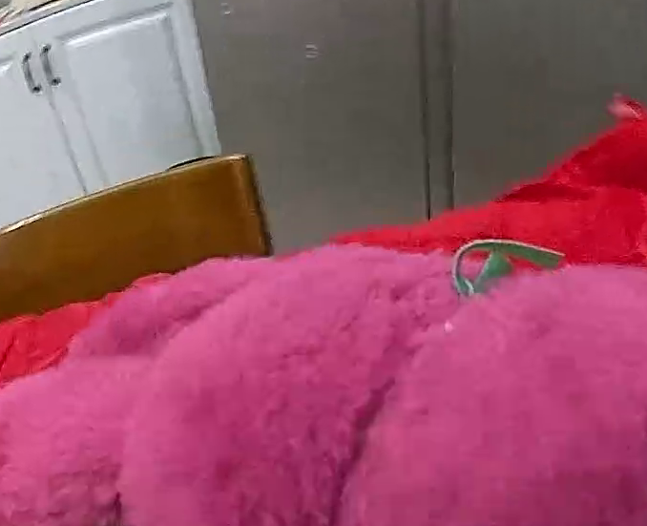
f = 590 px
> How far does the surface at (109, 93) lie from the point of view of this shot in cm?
139.5 cm.
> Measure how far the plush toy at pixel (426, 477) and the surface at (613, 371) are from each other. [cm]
2.9 cm.
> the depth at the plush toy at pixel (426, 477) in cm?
7.0 cm.
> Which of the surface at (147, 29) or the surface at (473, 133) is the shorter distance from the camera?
The surface at (473, 133).
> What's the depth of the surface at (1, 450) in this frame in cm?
10.0 cm.
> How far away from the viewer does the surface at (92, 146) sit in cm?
147.8 cm.
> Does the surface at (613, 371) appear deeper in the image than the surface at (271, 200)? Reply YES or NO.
NO.
